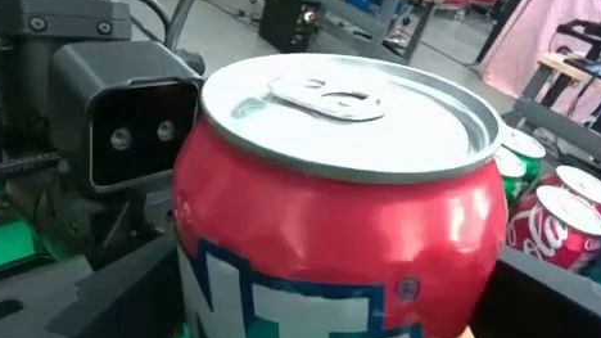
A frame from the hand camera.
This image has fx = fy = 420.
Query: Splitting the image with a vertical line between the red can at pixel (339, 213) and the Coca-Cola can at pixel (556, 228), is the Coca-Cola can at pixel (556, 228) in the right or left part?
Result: Right.
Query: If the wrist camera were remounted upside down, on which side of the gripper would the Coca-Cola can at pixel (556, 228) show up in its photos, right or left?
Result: Left.
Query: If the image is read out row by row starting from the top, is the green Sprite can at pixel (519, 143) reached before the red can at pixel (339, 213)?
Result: Yes.
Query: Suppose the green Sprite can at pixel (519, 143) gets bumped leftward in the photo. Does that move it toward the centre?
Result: Yes.
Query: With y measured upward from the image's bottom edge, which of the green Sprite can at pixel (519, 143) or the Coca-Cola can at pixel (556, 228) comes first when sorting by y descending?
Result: The green Sprite can.
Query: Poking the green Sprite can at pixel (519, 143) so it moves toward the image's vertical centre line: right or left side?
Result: Right.
